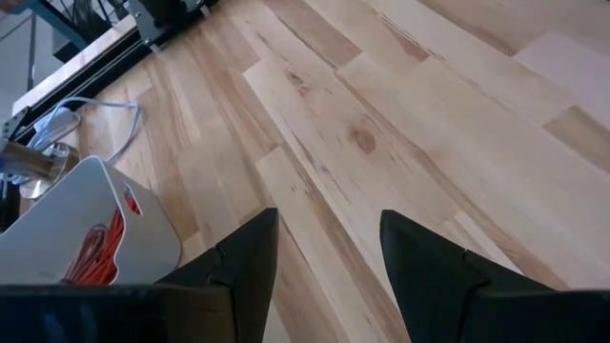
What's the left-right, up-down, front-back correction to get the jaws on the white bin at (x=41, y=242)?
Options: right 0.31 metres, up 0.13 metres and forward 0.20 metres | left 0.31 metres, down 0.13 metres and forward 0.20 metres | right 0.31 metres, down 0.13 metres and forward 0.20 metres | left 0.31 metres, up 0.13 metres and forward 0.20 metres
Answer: left 0.31 metres, down 0.13 metres and forward 0.20 metres
